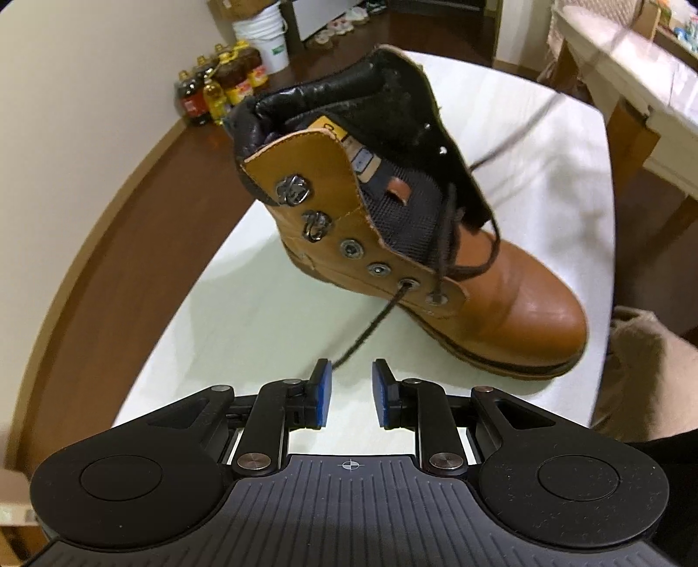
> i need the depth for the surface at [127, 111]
115.9cm
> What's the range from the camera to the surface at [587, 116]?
36.1cm
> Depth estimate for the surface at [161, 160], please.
147.8cm
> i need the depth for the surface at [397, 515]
4.6cm
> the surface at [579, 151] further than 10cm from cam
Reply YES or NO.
YES
